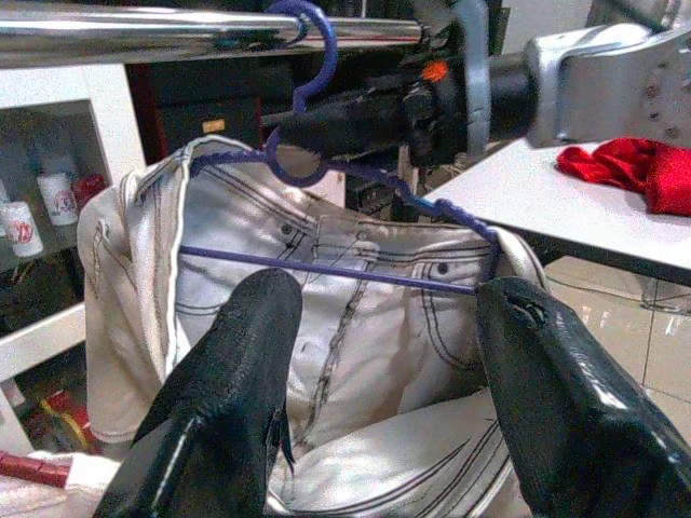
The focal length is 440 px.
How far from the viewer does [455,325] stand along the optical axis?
1.067ft

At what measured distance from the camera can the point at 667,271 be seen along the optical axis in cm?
45.4

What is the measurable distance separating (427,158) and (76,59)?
6.36 inches

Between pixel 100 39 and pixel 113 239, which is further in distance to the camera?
pixel 113 239

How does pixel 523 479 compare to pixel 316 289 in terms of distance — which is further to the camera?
pixel 316 289

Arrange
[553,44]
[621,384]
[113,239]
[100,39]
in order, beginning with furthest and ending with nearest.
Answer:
[113,239], [553,44], [100,39], [621,384]

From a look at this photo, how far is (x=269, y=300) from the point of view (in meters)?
0.085

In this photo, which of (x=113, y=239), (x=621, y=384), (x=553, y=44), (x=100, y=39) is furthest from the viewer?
(x=113, y=239)

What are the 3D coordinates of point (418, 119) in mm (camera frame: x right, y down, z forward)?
(34, -70, 223)

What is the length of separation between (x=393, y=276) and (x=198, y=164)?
0.156 meters

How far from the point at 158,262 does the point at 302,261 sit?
0.414 ft

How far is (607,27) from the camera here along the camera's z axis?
0.216 m

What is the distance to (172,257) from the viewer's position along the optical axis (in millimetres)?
235

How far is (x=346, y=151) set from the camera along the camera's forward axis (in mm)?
244

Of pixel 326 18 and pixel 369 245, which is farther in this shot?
pixel 369 245

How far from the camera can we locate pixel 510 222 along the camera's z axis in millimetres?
535

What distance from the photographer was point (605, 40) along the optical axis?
0.689 feet

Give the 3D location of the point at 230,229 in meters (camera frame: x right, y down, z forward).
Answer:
(-0.092, -0.022, 0.339)

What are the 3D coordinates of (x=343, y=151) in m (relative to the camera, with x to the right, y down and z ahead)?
(-0.004, -0.059, 0.245)

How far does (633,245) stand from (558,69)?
35.1 cm

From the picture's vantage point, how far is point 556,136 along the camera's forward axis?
0.232 meters

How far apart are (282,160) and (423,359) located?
181mm

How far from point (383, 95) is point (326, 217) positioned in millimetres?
139
